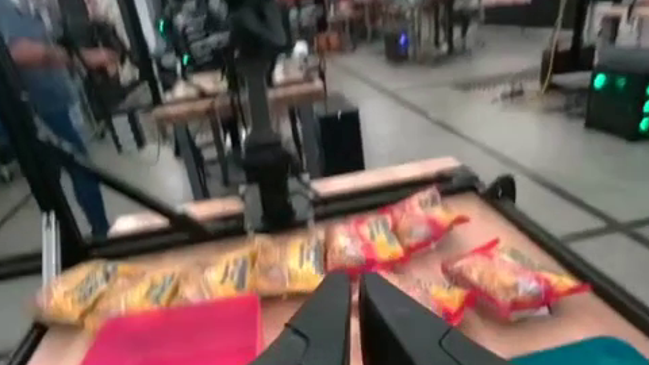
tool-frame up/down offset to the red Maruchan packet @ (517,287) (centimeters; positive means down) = 19
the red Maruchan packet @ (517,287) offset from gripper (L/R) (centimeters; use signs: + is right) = 21
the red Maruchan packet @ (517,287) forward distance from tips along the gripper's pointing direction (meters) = 0.34
